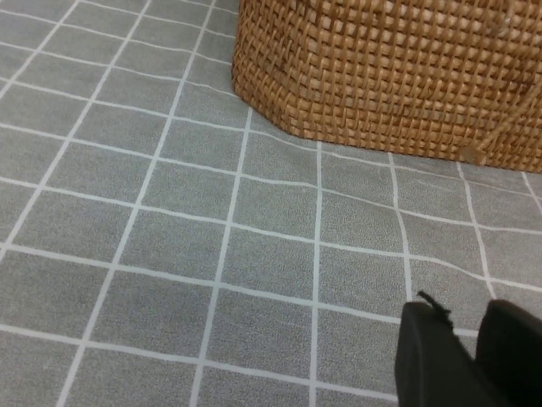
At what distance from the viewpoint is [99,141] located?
0.956 ft

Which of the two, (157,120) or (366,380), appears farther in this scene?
(157,120)

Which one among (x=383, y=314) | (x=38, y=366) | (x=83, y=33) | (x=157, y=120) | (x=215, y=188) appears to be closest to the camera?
(x=38, y=366)

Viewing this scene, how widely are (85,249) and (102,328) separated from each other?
0.043m

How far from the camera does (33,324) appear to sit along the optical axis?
20.6 cm

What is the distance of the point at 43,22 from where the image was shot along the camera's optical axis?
0.365m

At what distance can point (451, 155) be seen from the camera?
34.4cm

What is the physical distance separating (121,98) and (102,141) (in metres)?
0.043

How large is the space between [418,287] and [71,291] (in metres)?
0.168

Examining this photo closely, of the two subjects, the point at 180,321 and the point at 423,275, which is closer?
the point at 180,321

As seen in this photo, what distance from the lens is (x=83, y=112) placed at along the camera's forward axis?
12.02 inches

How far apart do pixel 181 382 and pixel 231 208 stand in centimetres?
10.1

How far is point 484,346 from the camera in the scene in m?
0.110

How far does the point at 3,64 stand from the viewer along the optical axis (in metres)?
0.321

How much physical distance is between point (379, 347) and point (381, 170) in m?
0.129

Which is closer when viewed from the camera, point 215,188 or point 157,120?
point 215,188

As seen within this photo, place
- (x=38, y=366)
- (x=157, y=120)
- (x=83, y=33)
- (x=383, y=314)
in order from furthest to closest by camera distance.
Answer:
(x=83, y=33), (x=157, y=120), (x=383, y=314), (x=38, y=366)

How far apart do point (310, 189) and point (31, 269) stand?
15.4cm

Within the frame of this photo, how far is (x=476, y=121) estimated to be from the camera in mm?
325

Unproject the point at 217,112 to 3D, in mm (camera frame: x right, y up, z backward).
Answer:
(-35, 60, -334)

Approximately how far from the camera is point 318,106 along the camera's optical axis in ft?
1.040

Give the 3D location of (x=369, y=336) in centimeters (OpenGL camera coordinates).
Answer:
(4.5, -6.1, -23.6)

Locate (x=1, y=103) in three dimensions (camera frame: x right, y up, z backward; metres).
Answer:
(-0.156, 0.058, -0.295)
